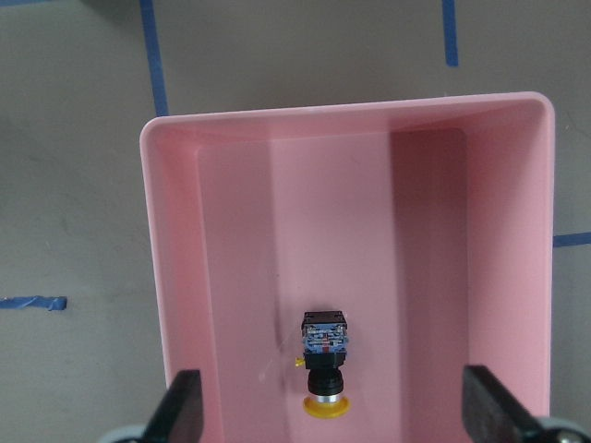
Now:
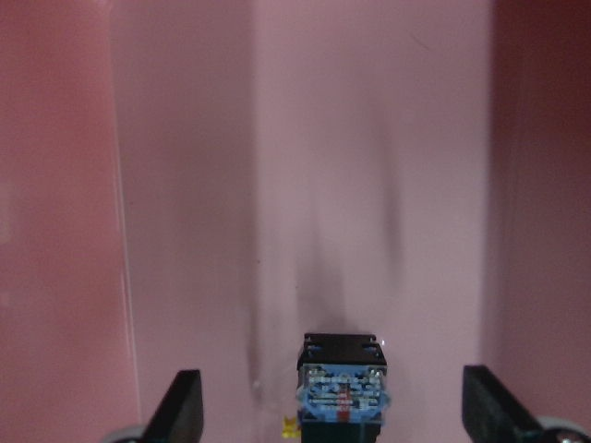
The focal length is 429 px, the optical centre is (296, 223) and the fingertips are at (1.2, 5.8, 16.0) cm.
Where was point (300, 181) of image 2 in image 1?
[298, 232]
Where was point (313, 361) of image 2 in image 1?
[309, 323]
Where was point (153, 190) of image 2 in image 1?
[221, 241]
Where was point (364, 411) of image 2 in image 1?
[336, 346]
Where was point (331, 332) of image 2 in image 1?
[318, 311]
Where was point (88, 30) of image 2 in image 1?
[187, 166]
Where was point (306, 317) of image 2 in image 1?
[304, 304]
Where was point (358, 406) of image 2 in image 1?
[332, 344]
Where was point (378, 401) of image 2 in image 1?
[342, 341]
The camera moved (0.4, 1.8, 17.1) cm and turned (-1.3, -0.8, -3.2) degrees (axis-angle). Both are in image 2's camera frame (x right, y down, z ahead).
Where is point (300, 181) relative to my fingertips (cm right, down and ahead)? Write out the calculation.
In image 1: (298, 232)
Lens distortion: small
Corrected for the turn = (298, 232) rotated by (1.3, 0.8, 3.2) degrees = (304, 223)
Disparity in y = 223 - 181 = 42 px
Pixels from centre = 223 - 223 = 0 px
Depth = (focal length * move down - pixels from centre * move ahead) / disparity = (429 * 1.8 - 0 * 17.1) / 42 = (772.2 - 0) / 42 = 772.2 / 42 = 18.4 cm
Right of the camera = (x - centre x) * depth / focal length = (300 - 296) * 18.4 / 429 = 0.2 cm
Down from the camera = (y - centre y) * depth / focal length = (181 - 223) * 18.4 / 429 = -1.8 cm
From the fingertips = (right, down, depth) - fingertips = (0.2, -1.8, 18.4) - (1.2, 5.8, 16.0) = (-1.0, -7.6, 2.4) cm
Between the fingers? no
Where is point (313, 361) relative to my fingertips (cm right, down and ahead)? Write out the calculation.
In image 1: (309, 323)
Lens distortion: small
Corrected for the turn = (309, 323) rotated by (1.3, 0.8, 3.2) degrees = (310, 314)
Disparity in y = 314 - 361 = -47 px
Pixels from centre = 314 - 223 = 91 px
Depth = (focal length * move down - pixels from centre * move ahead) / disparity = (429 * 1.8 - 91 * 17.1) / (-47) = (772.2 - 1556.1) / (-47) = -783.9 / (-47) = 16.7 cm
Right of the camera = (x - centre x) * depth / focal length = (313 - 296) * 16.7 / 429 = 0.7 cm
Down from the camera = (y - centre y) * depth / focal length = (361 - 223) * 16.7 / 429 = 5.4 cm
From the fingertips = (right, down, depth) - fingertips = (0.7, 5.4, 16.7) - (1.2, 5.8, 16.0) = (-0.5, -0.4, 0.7) cm
Between the fingers? maybe
